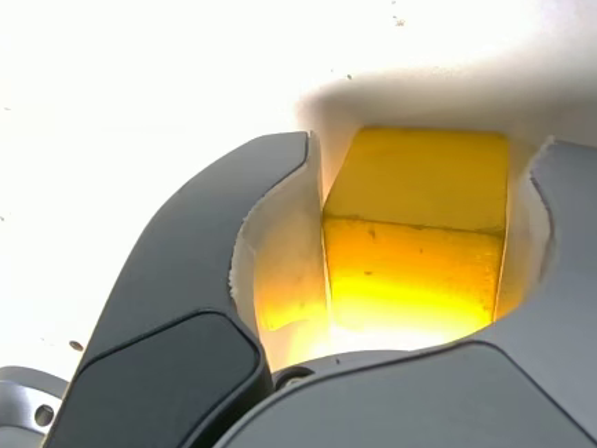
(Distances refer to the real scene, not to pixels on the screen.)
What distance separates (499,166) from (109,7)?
113mm

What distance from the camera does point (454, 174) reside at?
122 millimetres

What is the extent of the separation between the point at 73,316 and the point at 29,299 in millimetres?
25

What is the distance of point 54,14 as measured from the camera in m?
0.15

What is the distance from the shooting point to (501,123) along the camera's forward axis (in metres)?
0.14

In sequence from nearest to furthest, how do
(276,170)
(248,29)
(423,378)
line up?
(423,378) → (276,170) → (248,29)

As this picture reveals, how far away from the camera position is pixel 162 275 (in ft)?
0.27

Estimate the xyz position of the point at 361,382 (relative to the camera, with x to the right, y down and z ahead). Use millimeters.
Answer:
(7, 18, 61)

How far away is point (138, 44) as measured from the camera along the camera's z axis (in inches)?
6.04

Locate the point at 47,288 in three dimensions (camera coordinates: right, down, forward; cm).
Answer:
(-12.0, 3.1, 26.2)

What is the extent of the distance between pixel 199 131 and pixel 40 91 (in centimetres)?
5.7

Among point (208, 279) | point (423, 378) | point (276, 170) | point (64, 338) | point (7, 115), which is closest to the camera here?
point (423, 378)

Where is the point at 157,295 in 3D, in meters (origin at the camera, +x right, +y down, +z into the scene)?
(-0.020, 0.010, 0.079)

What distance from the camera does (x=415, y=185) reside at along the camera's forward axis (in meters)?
0.12

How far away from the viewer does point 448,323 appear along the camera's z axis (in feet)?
0.39

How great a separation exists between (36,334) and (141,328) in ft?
0.84

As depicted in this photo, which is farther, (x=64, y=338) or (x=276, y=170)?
(x=64, y=338)

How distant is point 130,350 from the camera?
2.87 inches

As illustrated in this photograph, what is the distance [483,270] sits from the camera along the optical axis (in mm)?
109

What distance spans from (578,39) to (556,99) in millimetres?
16

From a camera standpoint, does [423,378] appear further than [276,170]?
No

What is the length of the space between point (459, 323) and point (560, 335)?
2.22 inches

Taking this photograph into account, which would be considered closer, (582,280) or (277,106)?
(582,280)
